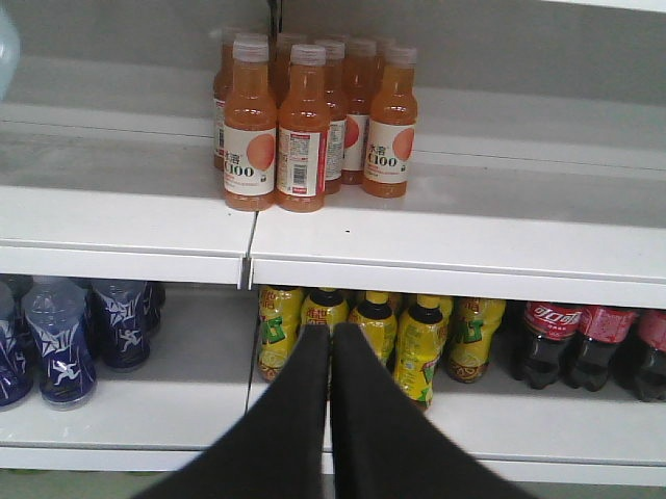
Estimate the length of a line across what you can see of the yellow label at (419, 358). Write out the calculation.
True span: about 5.4 cm
Edge pixels: (396, 354), (436, 362)
Span in pixels = sqrt((436 - 396)^2 + (362 - 354)^2) = 41 px
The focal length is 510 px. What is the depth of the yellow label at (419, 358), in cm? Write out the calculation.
Depth = focal length * true span / span in pixels = 510 * 5.4 / 41 = 67.2 cm
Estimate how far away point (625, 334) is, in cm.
79.1
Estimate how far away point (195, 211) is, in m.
0.632
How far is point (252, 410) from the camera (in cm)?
8.0
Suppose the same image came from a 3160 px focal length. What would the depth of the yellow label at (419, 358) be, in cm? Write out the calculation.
Depth = focal length * true span / span in pixels = 3160 * 5.4 / 41 = 416.2 cm
